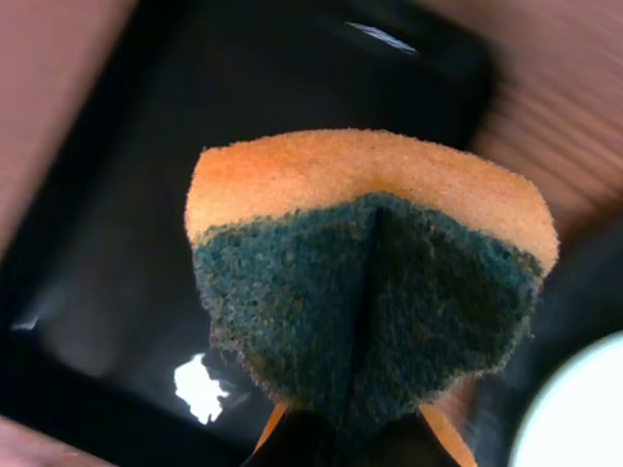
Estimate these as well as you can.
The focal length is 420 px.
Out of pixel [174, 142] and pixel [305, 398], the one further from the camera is pixel [174, 142].
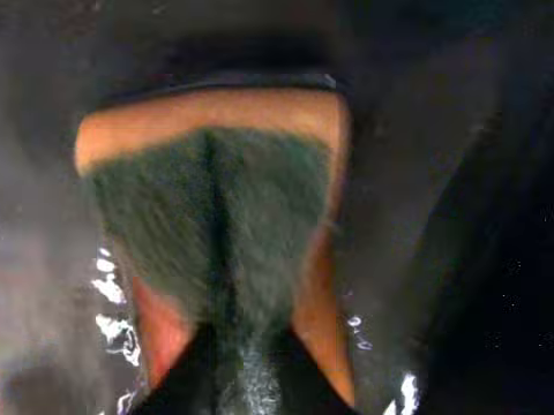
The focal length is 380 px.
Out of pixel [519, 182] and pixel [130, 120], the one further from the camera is pixel [519, 182].
